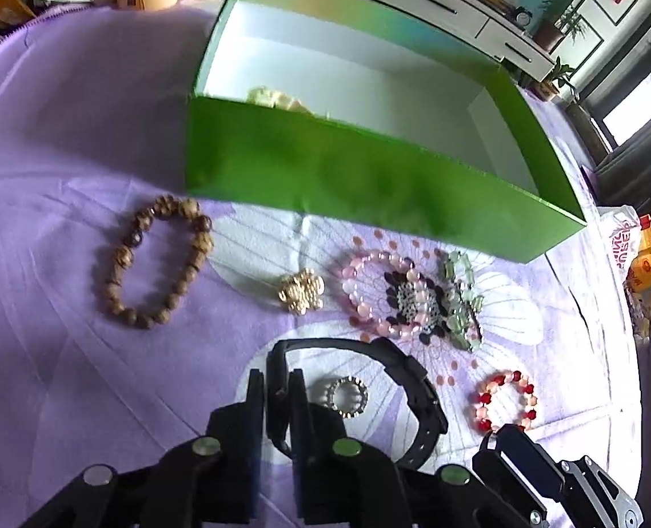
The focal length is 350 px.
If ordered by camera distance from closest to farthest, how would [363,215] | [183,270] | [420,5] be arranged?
[183,270] < [363,215] < [420,5]

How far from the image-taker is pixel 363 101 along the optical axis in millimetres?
283

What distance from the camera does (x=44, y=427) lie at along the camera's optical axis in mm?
106

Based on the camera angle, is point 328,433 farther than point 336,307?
No

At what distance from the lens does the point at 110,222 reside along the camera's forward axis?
16.0 cm

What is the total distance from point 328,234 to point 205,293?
0.08m

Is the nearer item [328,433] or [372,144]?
[328,433]

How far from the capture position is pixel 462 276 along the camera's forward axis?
0.23 metres

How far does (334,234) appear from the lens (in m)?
0.21

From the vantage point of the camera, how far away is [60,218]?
149 millimetres

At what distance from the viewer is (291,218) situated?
203 millimetres

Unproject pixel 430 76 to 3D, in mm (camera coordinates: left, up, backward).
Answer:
(-116, 197, -323)

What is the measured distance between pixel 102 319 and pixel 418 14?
6.619ft

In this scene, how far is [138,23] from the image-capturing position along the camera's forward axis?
246 mm

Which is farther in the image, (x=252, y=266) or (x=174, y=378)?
(x=252, y=266)

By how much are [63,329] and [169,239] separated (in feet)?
0.23

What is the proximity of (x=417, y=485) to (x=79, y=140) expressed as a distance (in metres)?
0.24

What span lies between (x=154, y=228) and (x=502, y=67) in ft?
1.20

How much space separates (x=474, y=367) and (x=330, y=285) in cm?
11.1

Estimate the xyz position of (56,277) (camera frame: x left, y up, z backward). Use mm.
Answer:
(132, -5, -137)

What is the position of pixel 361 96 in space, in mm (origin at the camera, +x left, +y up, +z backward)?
(-36, 148, -286)

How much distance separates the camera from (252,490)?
2.40 inches

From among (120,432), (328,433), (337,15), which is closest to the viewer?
(328,433)
